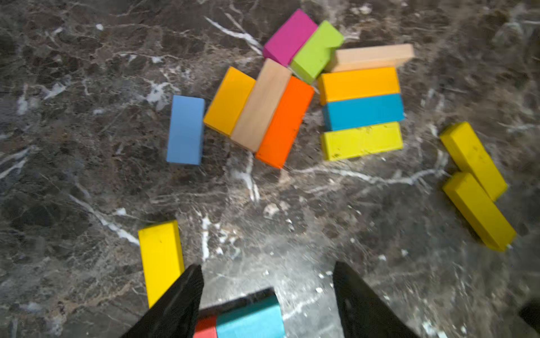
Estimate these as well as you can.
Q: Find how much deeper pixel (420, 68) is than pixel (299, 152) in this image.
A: From the camera, pixel (420, 68) is more distant than pixel (299, 152) by 3.2cm.
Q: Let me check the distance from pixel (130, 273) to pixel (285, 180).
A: Going straight from pixel (130, 273) to pixel (285, 180) covers 16.9cm.
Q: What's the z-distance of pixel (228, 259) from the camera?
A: From the viewpoint of this photo, pixel (228, 259) is 18.9cm away.
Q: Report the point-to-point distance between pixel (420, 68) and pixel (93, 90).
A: distance from pixel (420, 68) to pixel (93, 90) is roughly 37.3cm
